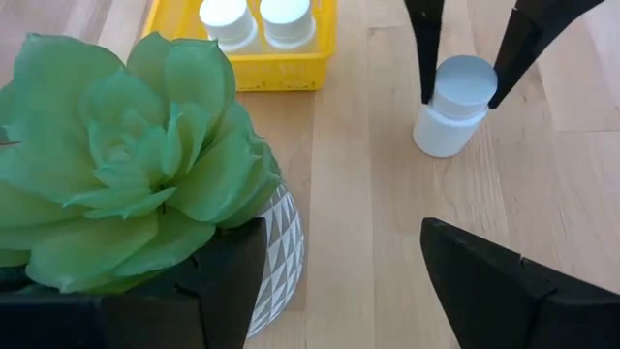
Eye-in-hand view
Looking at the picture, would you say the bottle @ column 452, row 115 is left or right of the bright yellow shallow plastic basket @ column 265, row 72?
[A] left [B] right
[B]
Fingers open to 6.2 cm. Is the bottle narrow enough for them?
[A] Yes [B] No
[A]
